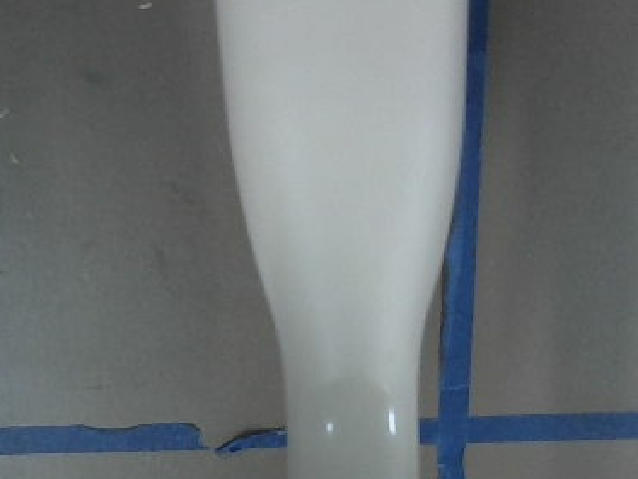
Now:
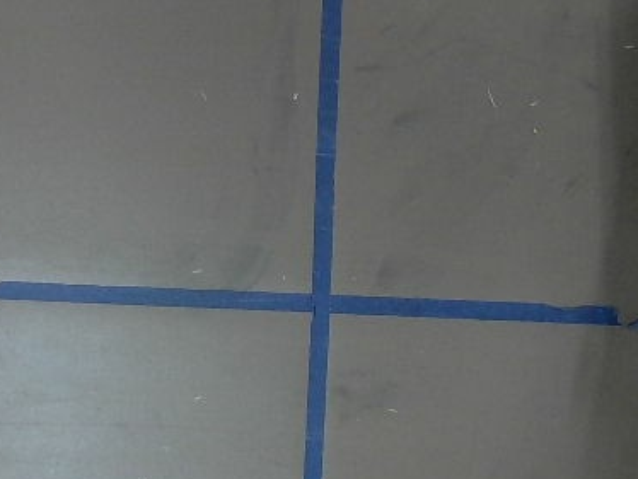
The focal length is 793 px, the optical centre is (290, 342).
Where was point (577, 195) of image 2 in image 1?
[99, 260]
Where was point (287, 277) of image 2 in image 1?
out of view
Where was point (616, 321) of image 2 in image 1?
[198, 443]
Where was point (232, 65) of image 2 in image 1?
out of view
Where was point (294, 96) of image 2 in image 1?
out of view
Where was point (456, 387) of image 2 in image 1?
out of view
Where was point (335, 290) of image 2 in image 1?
out of view
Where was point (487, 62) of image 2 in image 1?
out of view
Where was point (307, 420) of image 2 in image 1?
out of view
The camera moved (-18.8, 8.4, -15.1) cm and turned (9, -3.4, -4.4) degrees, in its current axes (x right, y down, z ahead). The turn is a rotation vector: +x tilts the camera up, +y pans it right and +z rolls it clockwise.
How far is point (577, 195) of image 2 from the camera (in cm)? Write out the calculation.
Match in image 1: (99, 260)
Lens distortion: small
Corrected for the turn = (99, 260) rotated by (-9, 3.4, 4.4) degrees = (151, 373)
Shift in x = 151 − 577 = -426 px
Pixels from centre = 151 − 290 = -139 px
Depth = (focal length × move right − pixels from centre × move ahead) / shift = (793 × (-18.8) − (-139) × (-15.1)) / (-426) = (-14908.4 − 2098.9) / (-426) = -17007.3 / (-426) = 39.9 cm
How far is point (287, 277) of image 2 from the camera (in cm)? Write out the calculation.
Match in image 1: out of view, so can't triangulate
Depth ≈ 41.6 cm
